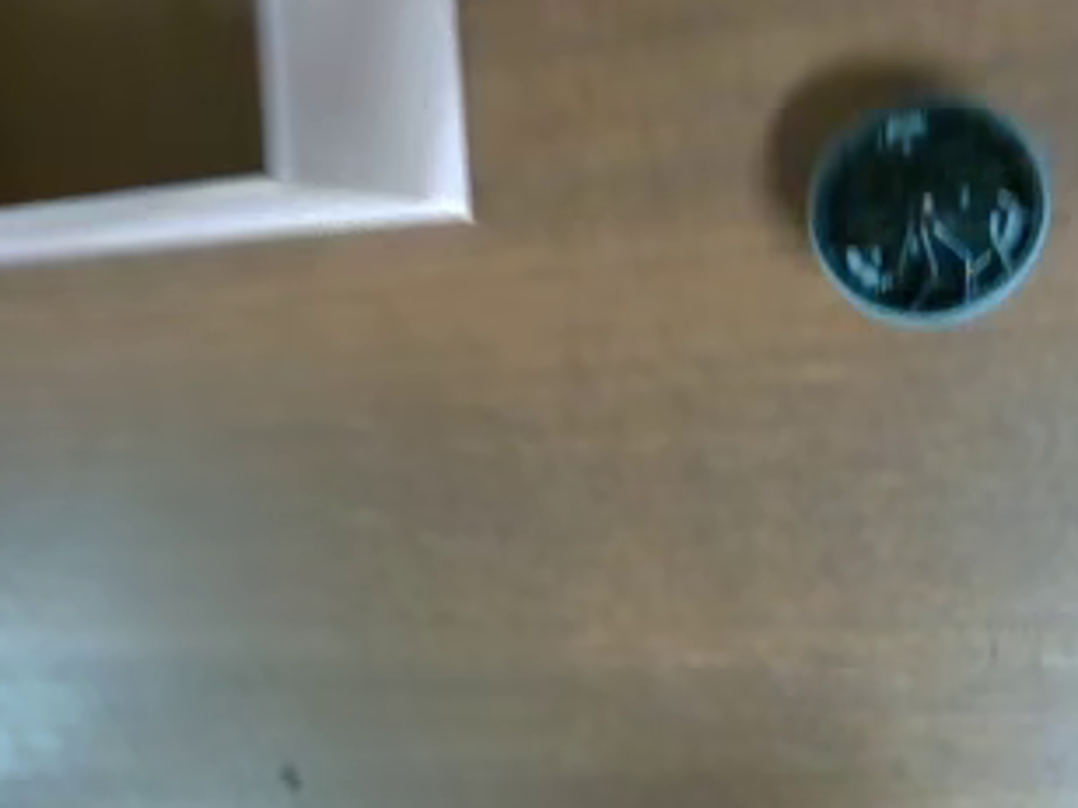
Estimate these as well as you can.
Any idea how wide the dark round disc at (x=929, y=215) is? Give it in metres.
0.053

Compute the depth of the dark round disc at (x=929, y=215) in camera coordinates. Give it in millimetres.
258

